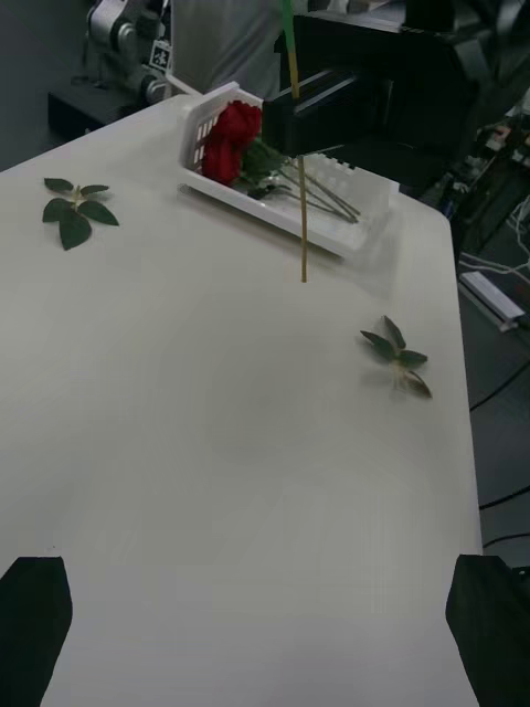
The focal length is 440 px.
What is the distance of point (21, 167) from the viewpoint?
2.027 ft

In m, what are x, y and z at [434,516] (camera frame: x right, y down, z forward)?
(0.178, 0.169, 0.447)

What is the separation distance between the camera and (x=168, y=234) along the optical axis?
0.63 m

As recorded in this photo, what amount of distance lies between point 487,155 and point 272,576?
1294 mm

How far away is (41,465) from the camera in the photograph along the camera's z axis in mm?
354

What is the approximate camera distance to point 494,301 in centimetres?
235.5

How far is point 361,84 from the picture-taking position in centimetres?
20.8

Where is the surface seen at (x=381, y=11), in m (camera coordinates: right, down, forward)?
(0.064, -0.183, 0.229)

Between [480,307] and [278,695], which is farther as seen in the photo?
[480,307]

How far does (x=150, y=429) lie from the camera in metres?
0.41

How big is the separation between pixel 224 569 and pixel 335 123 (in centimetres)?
32.3

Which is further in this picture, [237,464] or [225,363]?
[225,363]

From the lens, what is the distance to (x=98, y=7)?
72.85 inches

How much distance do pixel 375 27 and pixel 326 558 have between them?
0.38 meters

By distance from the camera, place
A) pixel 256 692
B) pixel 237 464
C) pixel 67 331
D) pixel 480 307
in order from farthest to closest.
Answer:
1. pixel 480 307
2. pixel 67 331
3. pixel 237 464
4. pixel 256 692

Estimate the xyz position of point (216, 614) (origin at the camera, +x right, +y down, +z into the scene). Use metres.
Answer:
(-0.034, 0.196, 0.322)

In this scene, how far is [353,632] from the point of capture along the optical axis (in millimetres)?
345

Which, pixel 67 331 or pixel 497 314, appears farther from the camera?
pixel 497 314

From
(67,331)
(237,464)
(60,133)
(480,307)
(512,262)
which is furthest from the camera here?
(512,262)

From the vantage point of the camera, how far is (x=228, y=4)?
4.043ft

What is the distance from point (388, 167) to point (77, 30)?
4.26 metres

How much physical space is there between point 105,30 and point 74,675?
2.32 metres

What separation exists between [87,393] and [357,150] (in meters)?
0.32
